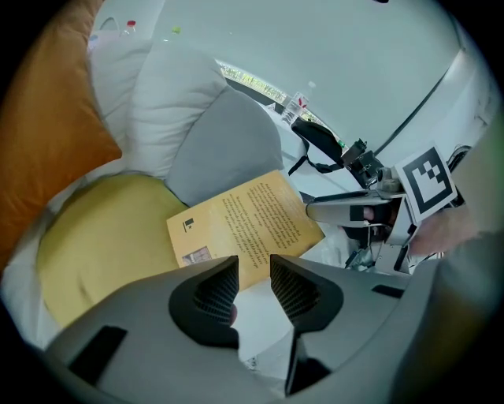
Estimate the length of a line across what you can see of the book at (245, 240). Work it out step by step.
Real span ≈ 16.0 cm
Endpoints: (223, 192), (264, 279)
Span in the image = sqrt((264 - 223)^2 + (279 - 192)^2) = 96 px
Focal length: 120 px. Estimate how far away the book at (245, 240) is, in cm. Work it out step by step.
Depth = focal length * real span / span in the image = 120 * 16.0 / 96 = 20.0 cm
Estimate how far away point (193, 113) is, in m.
0.22
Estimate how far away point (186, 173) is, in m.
0.25
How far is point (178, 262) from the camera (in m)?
0.17
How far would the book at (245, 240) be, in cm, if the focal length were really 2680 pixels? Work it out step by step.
Depth = focal length * real span / span in the image = 2680 * 16.0 / 96 = 446.7 cm
